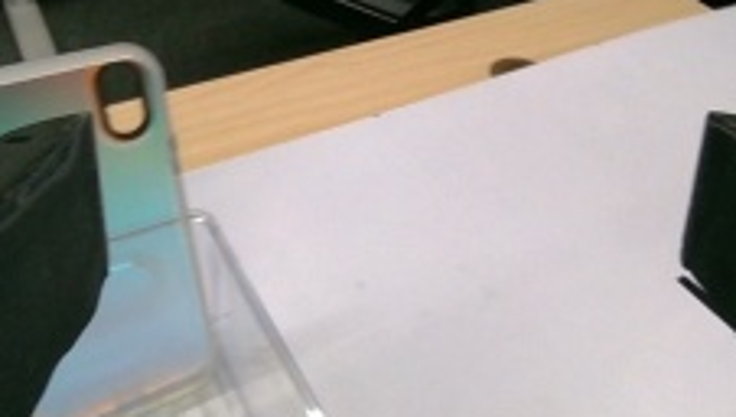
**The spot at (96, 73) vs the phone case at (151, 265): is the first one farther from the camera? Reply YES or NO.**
NO

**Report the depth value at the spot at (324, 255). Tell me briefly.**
I'd say 363 millimetres.

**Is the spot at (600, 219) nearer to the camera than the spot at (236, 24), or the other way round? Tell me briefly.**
That would be the spot at (600, 219).

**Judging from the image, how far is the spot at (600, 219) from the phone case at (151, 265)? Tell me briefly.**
That's roughly 255 millimetres.

